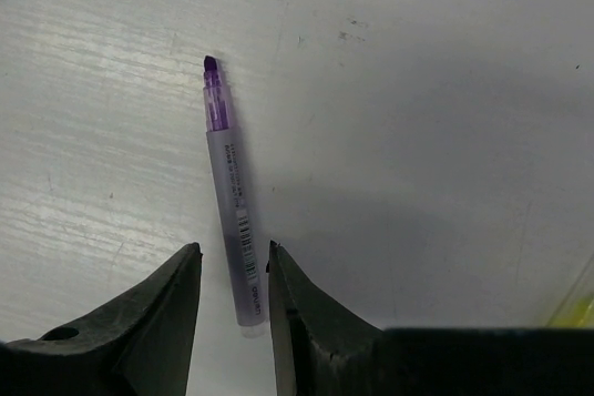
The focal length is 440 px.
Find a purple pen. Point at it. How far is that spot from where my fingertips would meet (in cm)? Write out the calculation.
Where the fingertips would meet: pixel (232, 254), depth ≈ 14.9 cm
Purple pen: pixel (225, 159), depth ≈ 15.6 cm
Ahead = object depth − fingertip depth = 15.6 − 14.9 = 0.7 cm
Right of the fingertips ≈ -0.3 cm
Down from the fingertips ≈ -3.3 cm
Total distance = √(ahead² + right² + down²) = √(0.7² + (-0.3)² + (-3.3)²) = 3.4 cm
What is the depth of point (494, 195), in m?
0.158
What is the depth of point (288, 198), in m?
0.164
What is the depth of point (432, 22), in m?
0.146
